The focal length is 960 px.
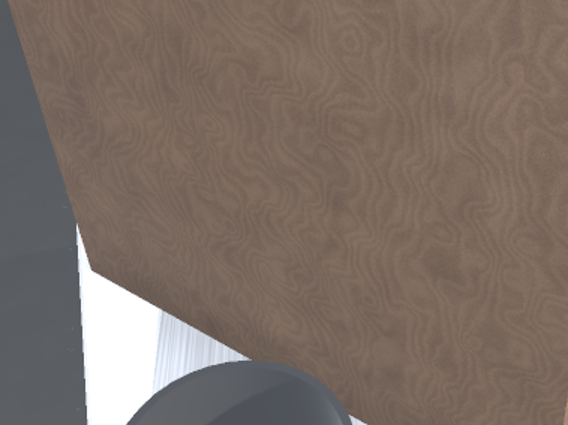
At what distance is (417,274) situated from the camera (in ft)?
1.109

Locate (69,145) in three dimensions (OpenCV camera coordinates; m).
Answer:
(-0.096, -0.031, 0.452)

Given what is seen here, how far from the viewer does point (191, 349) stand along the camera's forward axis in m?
0.467

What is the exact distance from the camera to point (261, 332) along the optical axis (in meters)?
0.437

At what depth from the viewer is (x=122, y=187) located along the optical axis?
1.452 feet

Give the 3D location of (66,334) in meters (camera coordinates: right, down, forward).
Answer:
(-0.309, 0.176, 1.441)

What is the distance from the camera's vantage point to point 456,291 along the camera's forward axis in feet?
1.080

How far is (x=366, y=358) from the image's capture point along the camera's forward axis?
39.2 cm

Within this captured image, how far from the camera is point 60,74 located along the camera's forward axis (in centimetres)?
42.0

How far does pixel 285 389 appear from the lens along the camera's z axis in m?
0.327

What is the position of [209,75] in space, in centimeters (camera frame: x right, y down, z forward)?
(-2.7, -5.0, 35.2)

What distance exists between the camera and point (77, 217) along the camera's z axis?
490 millimetres
